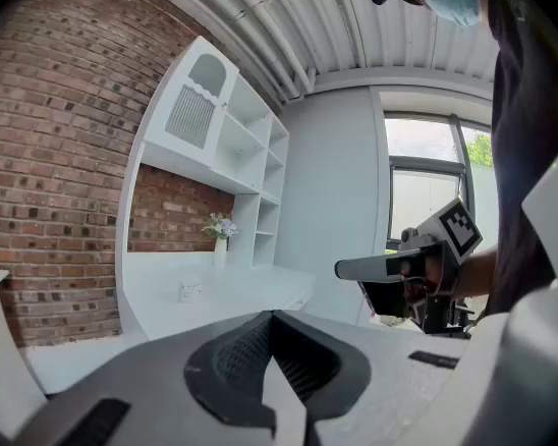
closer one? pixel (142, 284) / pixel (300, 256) pixel (142, 284)
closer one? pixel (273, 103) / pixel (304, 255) pixel (304, 255)
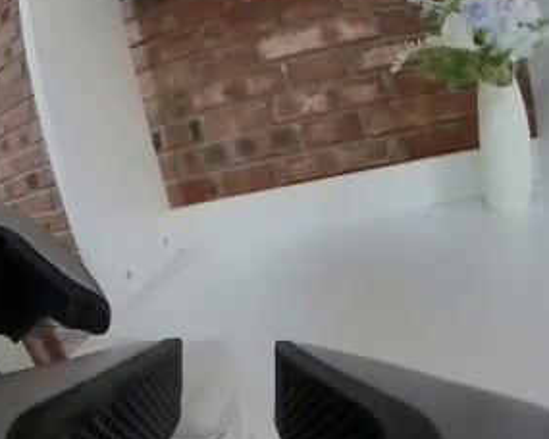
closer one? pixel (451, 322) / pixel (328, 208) pixel (451, 322)
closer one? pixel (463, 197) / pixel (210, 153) pixel (463, 197)
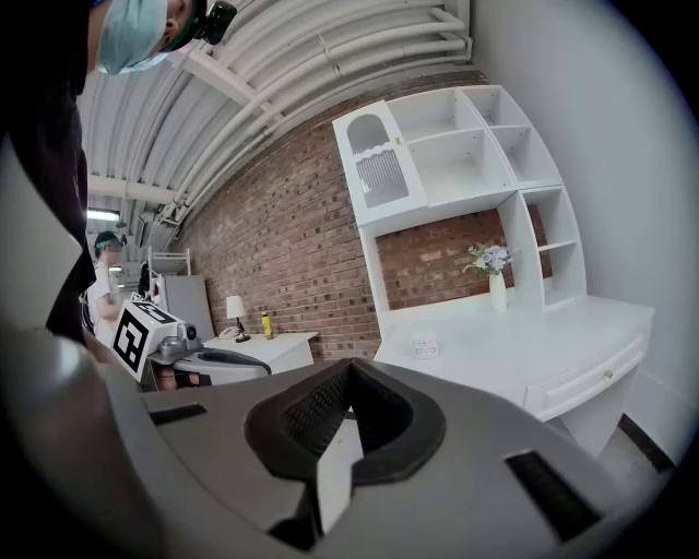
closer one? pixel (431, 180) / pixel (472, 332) pixel (472, 332)
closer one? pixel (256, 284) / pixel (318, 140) pixel (318, 140)
